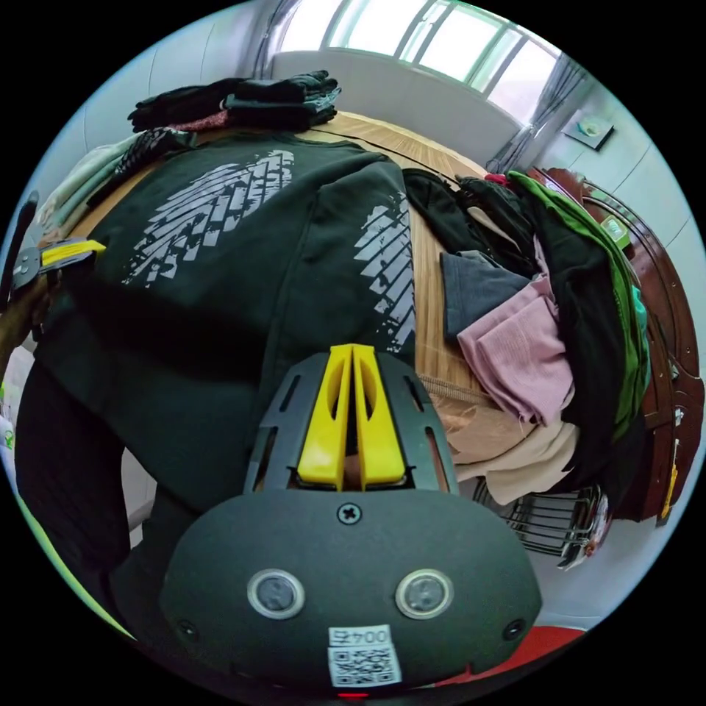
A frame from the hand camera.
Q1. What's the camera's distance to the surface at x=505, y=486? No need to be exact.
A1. 304 mm

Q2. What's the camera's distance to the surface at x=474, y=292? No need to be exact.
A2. 258 mm

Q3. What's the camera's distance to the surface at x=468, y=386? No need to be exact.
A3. 222 mm

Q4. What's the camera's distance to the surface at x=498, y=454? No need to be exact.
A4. 291 mm

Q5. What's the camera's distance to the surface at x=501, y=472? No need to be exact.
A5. 321 mm

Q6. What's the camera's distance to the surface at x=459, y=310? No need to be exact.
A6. 245 mm

